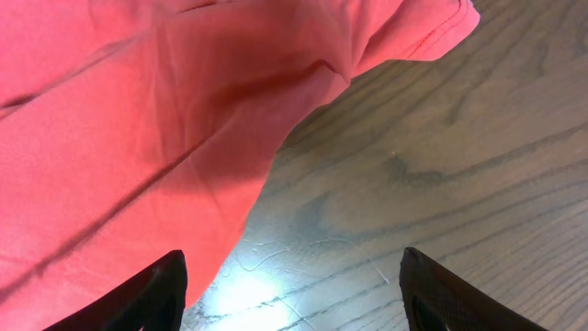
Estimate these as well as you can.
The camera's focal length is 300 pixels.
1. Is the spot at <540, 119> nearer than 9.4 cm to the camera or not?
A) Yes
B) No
B)
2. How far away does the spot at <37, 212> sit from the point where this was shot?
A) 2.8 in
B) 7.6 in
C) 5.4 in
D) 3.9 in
B)
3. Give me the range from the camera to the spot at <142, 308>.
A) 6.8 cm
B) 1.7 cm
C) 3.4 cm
A)
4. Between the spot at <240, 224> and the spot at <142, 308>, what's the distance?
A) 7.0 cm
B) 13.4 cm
B)
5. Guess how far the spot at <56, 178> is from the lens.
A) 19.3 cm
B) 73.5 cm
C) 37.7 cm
A)
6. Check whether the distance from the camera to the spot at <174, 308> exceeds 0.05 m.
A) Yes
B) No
A)
